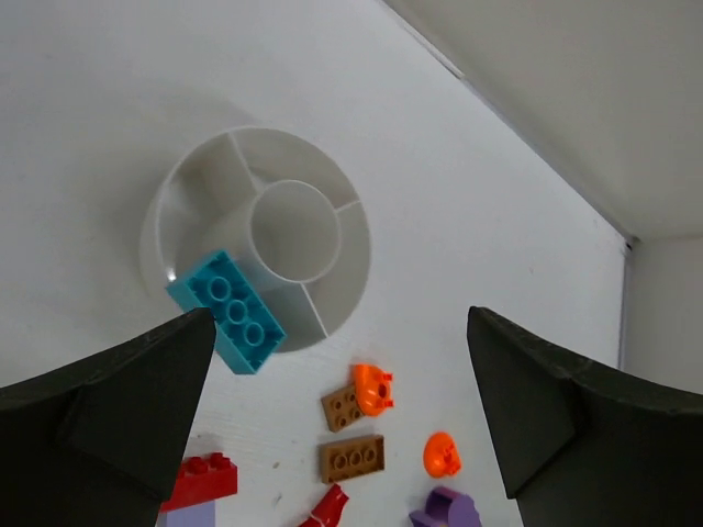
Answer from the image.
How far forward is the teal lego brick near 249,334, measured from the fingertips along where the gripper points? Give it in centimetres.
4.3 centimeters
How far forward is the round white divided dish near 257,194, measured from the fingertips along where the gripper points? Give it in centimetres.
10.6 centimeters
How should I move, left or right, to get my gripper in line with the red lego near 205,480?
left
State whether the round white divided dish near 257,194 appears left or right of the gripper.
left
Is the gripper to the left of the teal lego brick near 249,334 in the image?
no
